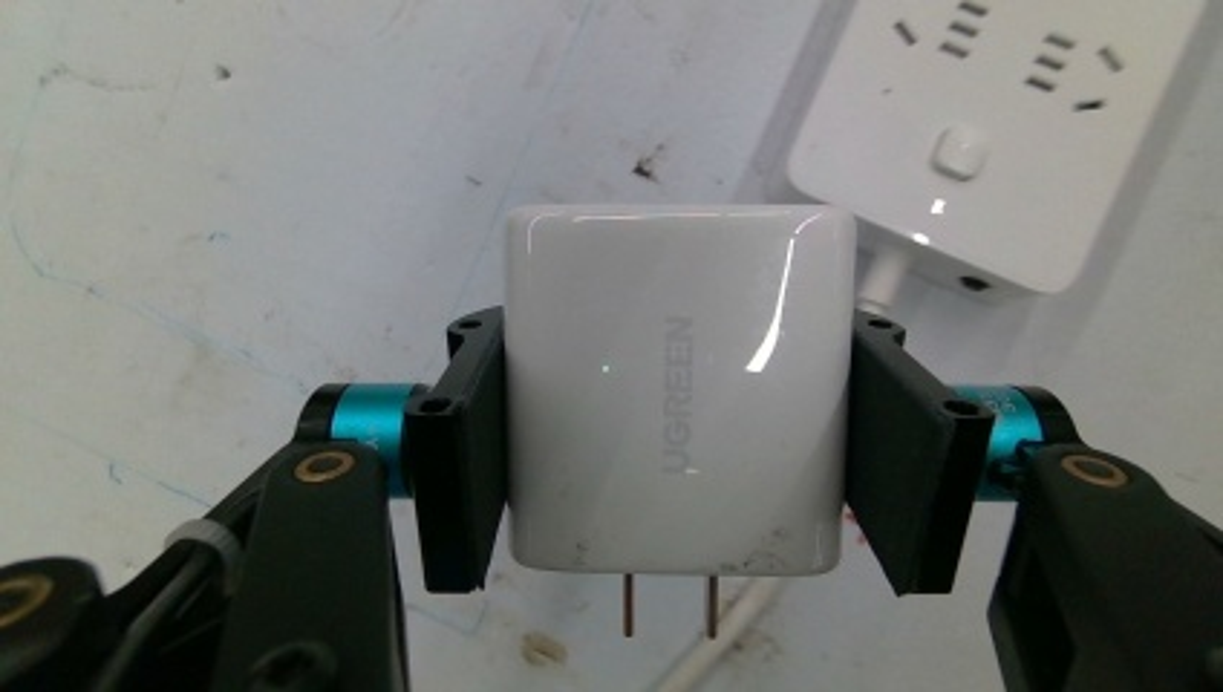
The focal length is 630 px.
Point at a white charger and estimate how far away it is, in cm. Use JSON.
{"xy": [682, 304], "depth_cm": 9.2}
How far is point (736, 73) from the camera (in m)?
0.208
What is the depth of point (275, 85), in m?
0.219
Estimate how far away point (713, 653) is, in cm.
20.3
